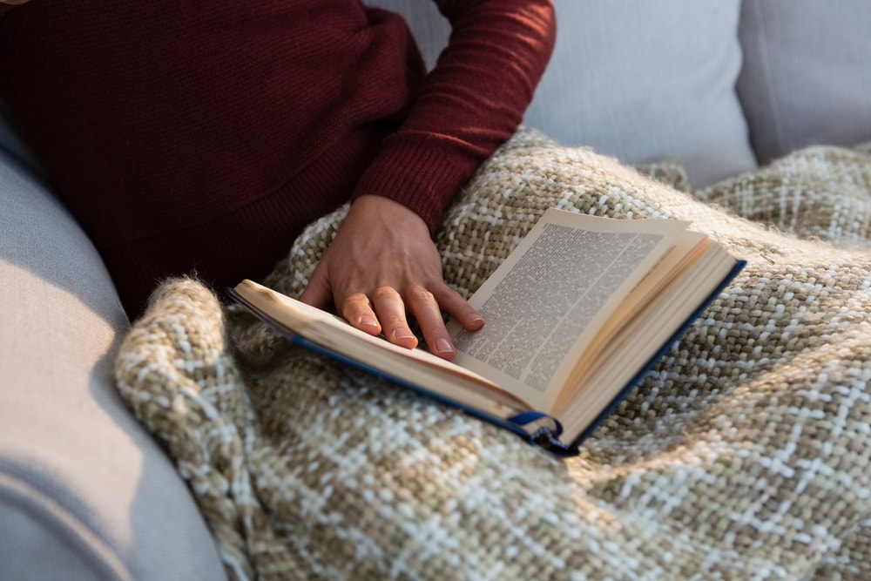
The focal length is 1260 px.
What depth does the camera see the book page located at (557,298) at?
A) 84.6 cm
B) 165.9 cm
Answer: A
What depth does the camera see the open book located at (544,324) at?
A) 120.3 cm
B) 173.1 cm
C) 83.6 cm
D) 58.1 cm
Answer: C
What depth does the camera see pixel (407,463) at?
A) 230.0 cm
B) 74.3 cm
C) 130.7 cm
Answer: B
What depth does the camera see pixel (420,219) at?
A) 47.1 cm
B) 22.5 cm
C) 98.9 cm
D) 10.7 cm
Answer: C
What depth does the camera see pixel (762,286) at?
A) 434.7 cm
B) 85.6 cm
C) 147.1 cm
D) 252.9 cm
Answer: B
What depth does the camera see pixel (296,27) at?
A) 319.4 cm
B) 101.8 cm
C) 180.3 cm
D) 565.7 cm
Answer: B
